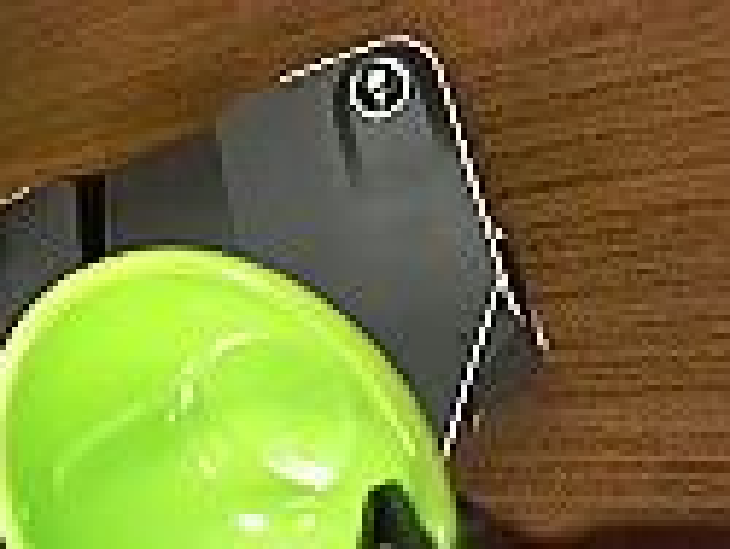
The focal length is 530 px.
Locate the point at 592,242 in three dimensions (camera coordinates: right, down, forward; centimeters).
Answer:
(27.8, -3.9, 66.3)

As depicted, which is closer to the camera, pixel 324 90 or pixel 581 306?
pixel 324 90

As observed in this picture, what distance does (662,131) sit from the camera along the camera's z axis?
64.9cm

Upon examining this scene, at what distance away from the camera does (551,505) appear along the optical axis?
66.8 cm

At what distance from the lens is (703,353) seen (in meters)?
0.633

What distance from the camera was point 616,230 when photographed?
0.655 metres

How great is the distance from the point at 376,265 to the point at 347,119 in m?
0.132

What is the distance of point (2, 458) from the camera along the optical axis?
4.80 inches

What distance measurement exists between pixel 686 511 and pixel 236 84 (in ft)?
2.693

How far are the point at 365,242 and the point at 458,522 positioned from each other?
1.137 feet

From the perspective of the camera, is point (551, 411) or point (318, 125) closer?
point (318, 125)

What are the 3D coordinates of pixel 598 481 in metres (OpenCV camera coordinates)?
(0.283, 0.253, 0.656)

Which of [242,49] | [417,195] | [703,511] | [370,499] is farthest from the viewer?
[242,49]

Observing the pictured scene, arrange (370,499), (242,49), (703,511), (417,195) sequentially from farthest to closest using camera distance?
(242,49)
(703,511)
(417,195)
(370,499)

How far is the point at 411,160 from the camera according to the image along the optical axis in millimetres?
452

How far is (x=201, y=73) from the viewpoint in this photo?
824mm

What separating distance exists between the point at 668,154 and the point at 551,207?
0.469 ft

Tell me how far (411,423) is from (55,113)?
1.030 m

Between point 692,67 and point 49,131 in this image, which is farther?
point 49,131

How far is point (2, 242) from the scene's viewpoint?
0.614 m

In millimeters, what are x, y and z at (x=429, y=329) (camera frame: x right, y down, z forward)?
(51, 45, 426)

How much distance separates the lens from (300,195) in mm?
475

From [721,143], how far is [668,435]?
348mm
